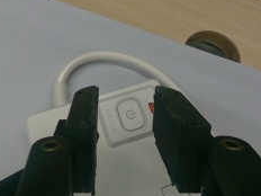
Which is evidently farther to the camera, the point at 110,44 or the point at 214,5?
the point at 214,5

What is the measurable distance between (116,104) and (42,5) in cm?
11.5

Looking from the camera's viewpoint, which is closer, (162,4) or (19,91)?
(19,91)

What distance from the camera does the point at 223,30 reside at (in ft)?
0.74

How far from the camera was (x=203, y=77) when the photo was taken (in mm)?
183

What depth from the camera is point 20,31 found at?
0.603 feet

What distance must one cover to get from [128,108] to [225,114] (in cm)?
7.4

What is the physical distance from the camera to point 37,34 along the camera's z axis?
18.4cm

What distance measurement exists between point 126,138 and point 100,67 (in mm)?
64

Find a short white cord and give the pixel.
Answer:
(103,55)

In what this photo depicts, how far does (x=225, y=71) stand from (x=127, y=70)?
0.234 feet

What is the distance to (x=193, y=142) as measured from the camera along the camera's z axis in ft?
0.24

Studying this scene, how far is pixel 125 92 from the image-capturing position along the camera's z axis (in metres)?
0.15

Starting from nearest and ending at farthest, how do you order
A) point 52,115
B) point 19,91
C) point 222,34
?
1. point 52,115
2. point 19,91
3. point 222,34

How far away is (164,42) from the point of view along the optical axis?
0.624 ft

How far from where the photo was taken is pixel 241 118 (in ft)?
0.58

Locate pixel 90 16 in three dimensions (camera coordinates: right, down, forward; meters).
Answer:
(-0.032, -0.066, 0.193)

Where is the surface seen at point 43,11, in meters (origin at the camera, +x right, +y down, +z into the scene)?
(-0.071, -0.070, 0.191)
